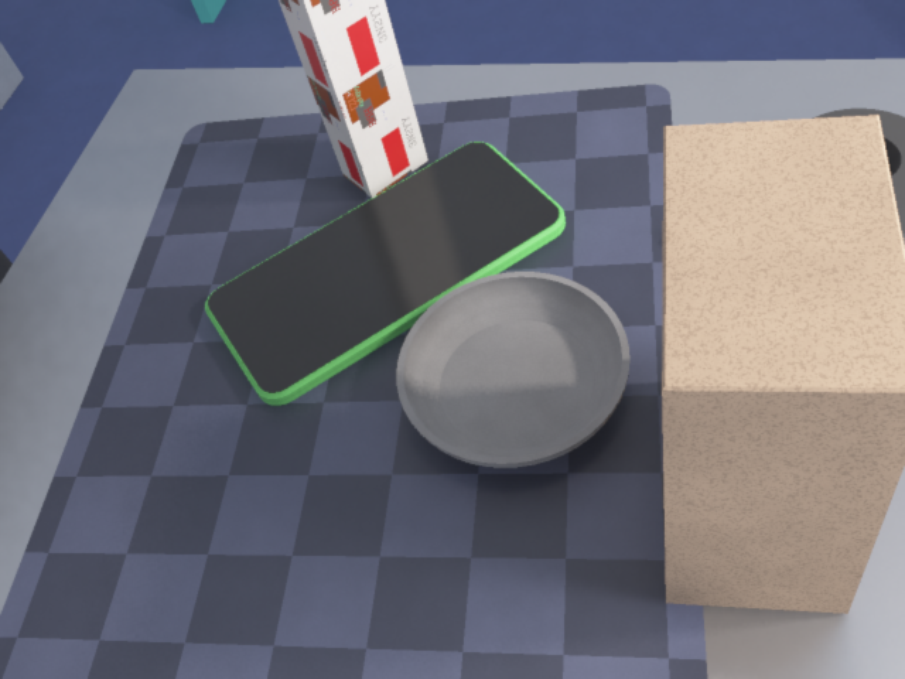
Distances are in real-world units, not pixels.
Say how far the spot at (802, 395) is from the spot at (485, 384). ~18.7 centimetres
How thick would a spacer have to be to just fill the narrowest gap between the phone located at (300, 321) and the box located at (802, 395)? ~9.1 centimetres
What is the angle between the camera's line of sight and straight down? ~39°
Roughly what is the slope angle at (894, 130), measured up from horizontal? ~0°
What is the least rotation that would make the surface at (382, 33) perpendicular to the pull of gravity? ~90°
